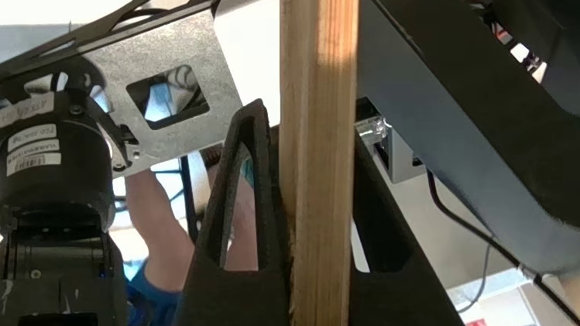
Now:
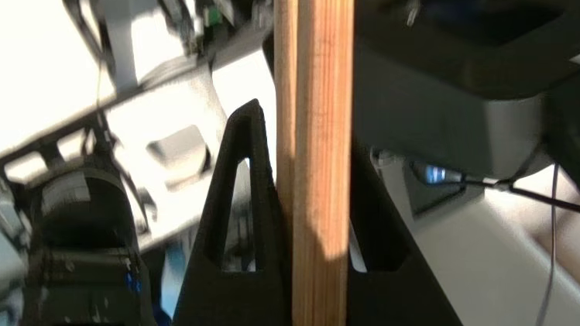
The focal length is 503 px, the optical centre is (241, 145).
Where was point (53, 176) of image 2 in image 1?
[19, 119]
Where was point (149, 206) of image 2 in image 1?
[131, 143]
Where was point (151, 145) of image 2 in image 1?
[134, 84]
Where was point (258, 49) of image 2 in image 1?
out of view
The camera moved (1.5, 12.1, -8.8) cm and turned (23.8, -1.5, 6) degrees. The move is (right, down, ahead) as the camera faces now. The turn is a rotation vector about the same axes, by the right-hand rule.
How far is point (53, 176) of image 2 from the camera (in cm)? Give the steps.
Match in image 1: (19, 119)
Lens distortion: small
Corrected for the turn = (19, 119) rotated by (-23.8, 1.5, -6) degrees = (28, 360)
Disparity in y = 360 - 176 = 184 px
Pixels from centre = 360 - 145 = 215 px
Depth = (focal length * move down - pixels from centre * move ahead) / disparity = (503 * 12.1 - 215 * (-8.8)) / 184 = (6086.3 - (-1892)) / 184 = 7978.3 / 184 = 43.4 cm
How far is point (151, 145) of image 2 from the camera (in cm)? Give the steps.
Match in image 1: (134, 84)
Lens distortion: small
Corrected for the turn = (134, 84) rotated by (-23.8, 1.5, -6) degrees = (149, 309)
Disparity in y = 309 - 145 = 164 px
Pixels from centre = 309 - 145 = 164 px
Depth = (focal length * move down - pixels from centre * move ahead) / disparity = (503 * 12.1 - 164 * (-8.8)) / 164 = (6086.3 - (-1443.2)) / 164 = 7529.5 / 164 = 45.9 cm
